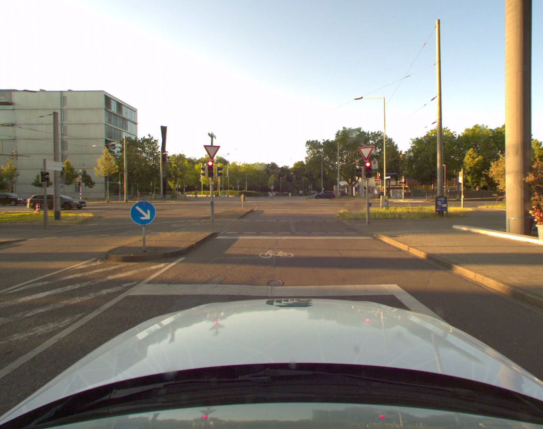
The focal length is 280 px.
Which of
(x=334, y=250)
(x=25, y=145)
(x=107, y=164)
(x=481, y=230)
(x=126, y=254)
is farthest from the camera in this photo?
(x=25, y=145)

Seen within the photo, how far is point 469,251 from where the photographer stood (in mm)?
6562

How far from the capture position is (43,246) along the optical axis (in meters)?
9.65

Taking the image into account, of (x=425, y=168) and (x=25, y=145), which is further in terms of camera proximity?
(x=25, y=145)

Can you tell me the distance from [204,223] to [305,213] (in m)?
8.61

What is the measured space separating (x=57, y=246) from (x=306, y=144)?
63851mm

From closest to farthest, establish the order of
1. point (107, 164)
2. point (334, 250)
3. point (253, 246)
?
point (334, 250)
point (253, 246)
point (107, 164)

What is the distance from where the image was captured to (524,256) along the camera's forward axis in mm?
5899

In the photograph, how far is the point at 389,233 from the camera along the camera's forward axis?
10091 millimetres

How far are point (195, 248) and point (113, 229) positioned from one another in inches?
299

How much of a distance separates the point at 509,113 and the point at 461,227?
4340 mm

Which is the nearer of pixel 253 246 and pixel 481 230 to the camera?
pixel 253 246

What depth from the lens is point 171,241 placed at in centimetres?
865

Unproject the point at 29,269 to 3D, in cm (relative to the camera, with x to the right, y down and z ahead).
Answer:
(-523, 116, 649)

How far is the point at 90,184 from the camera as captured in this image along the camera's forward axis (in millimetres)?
65313

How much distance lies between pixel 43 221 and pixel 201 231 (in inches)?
482

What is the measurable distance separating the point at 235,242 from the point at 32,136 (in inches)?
3394

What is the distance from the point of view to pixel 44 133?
70.3 m

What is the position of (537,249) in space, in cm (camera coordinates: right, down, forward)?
(637, 83, 649)

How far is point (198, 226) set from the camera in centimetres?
1343

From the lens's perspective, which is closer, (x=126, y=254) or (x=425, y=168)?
(x=126, y=254)

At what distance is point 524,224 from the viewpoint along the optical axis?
881cm

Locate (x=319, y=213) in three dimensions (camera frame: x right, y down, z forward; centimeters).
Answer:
(359, -7, 2045)
